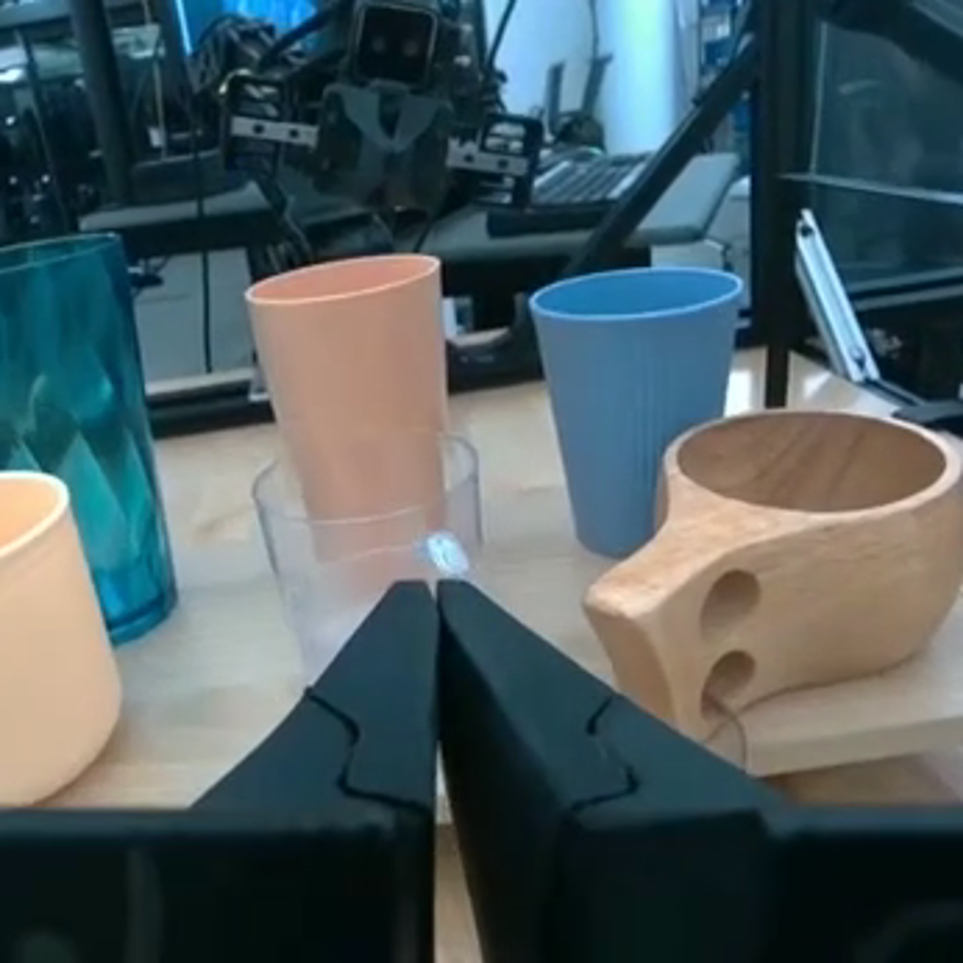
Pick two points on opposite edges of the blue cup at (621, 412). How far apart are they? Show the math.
Real size ≈ 6.4 cm
Opposite edges: (557, 426), (723, 392)
Size in the image = √((723 - 557)² + (426 - 392)²) = 169 px
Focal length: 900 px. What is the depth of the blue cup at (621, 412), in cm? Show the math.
Distance = focal length × real size / size in the image = 900 × 6.4 / 169 = 34.1 cm
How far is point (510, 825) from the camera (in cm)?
7.2
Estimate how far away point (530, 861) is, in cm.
6.7
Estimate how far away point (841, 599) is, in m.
0.264
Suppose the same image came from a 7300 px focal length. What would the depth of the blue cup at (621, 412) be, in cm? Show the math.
Distance = focal length × real size / size in the image = 7300 × 6.4 / 169 = 276.4 cm
